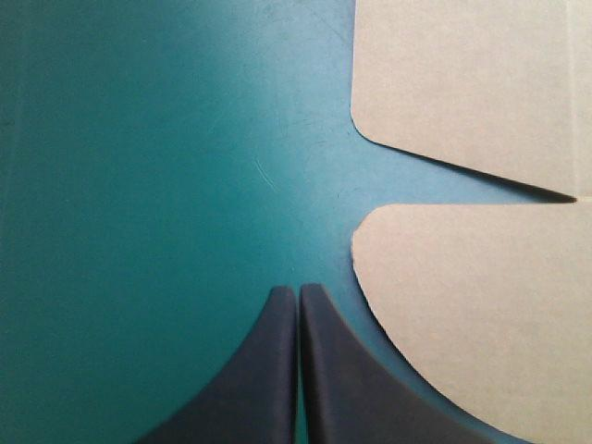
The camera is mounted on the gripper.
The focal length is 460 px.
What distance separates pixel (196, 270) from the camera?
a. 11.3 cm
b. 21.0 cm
b

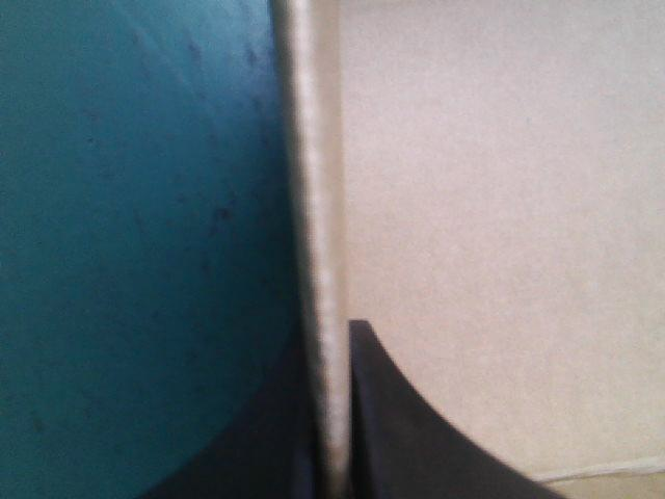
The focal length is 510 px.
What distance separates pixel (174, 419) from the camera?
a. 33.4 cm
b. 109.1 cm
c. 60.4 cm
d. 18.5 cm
d

